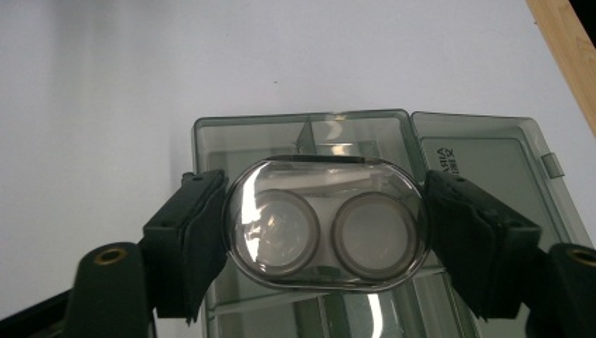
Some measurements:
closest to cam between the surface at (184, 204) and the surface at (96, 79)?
surface at (184, 204)
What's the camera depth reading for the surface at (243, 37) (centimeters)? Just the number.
23.8
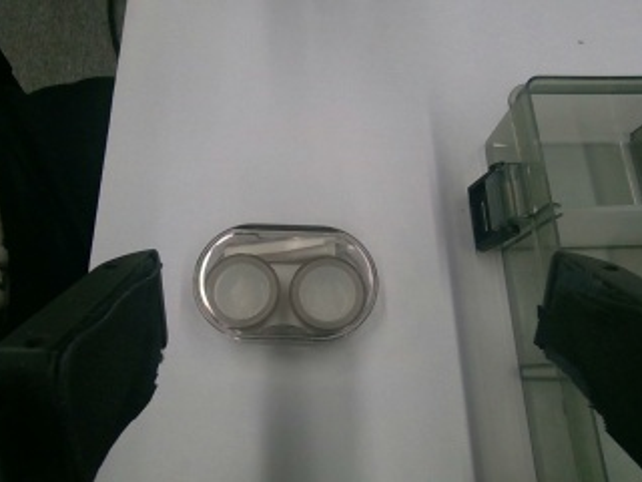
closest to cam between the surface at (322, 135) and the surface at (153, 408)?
surface at (153, 408)
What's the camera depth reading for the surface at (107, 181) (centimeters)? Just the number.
17.8
